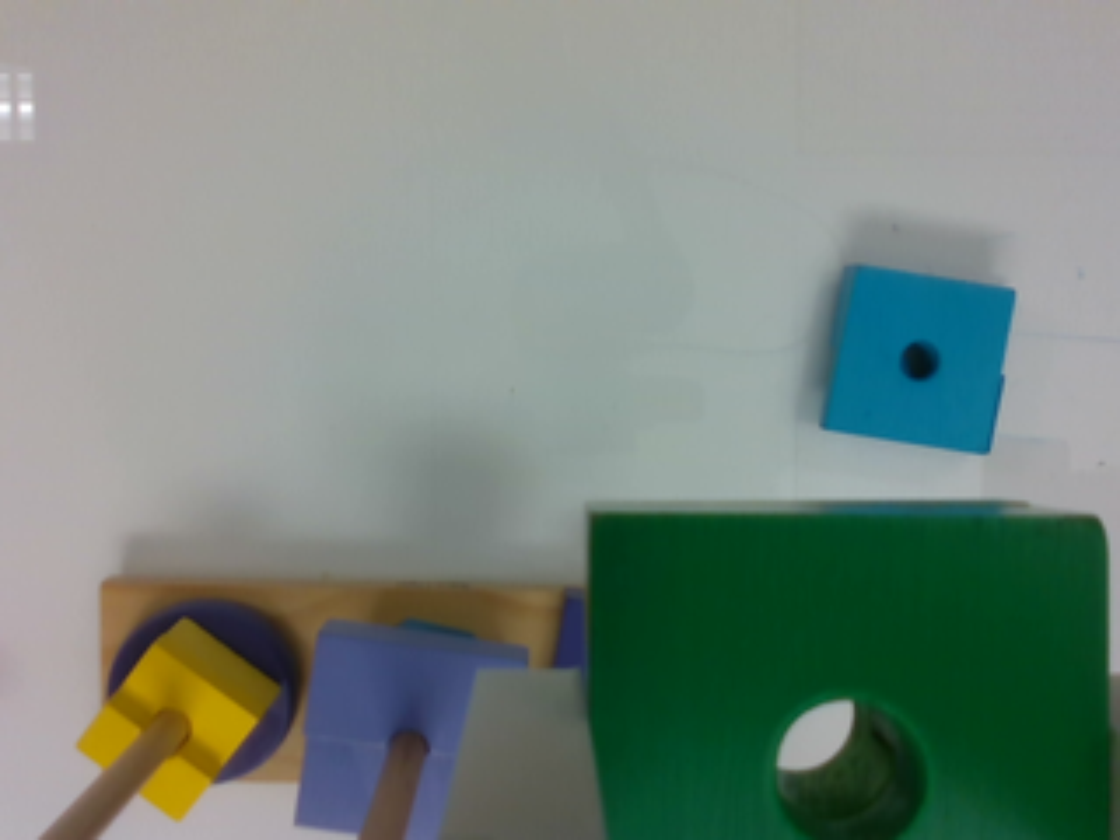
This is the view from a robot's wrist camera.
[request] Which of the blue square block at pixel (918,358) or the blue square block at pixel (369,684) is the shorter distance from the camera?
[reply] The blue square block at pixel (369,684).
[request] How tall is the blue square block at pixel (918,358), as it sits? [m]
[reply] Roughly 0.022 metres.
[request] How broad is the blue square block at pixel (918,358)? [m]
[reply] Roughly 0.068 metres.
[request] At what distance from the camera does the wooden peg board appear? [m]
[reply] Roughly 0.461 metres.
